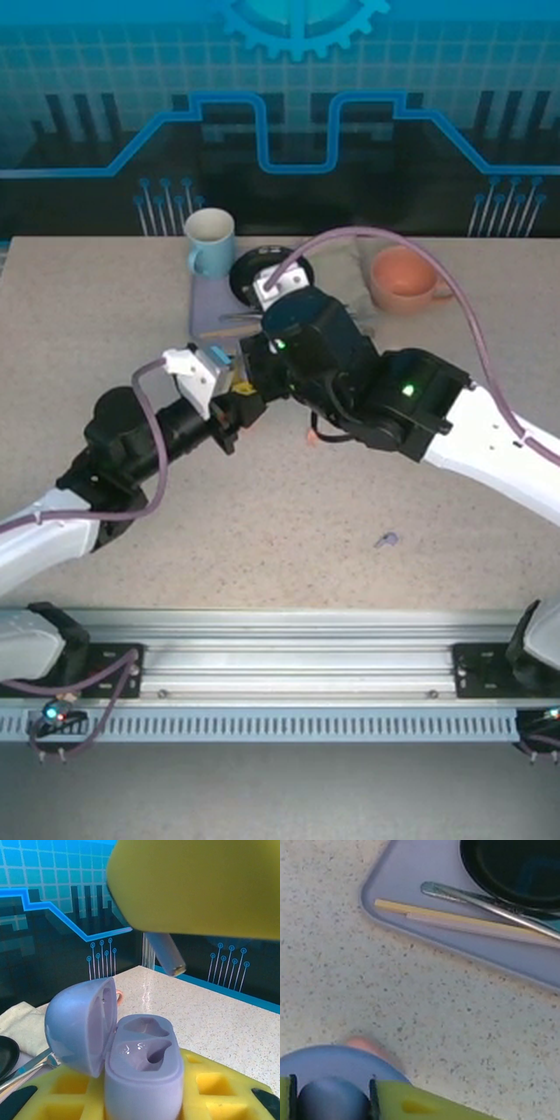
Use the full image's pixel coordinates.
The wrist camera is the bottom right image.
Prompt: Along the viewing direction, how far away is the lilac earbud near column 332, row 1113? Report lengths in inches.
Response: 3 inches

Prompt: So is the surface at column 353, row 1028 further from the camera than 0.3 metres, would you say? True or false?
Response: true

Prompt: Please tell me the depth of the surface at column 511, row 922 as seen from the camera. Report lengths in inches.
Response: 19 inches

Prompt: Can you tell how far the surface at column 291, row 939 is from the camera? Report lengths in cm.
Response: 49 centimetres

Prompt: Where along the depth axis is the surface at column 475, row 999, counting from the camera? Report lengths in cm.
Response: 47 centimetres

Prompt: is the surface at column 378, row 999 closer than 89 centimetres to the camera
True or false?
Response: true

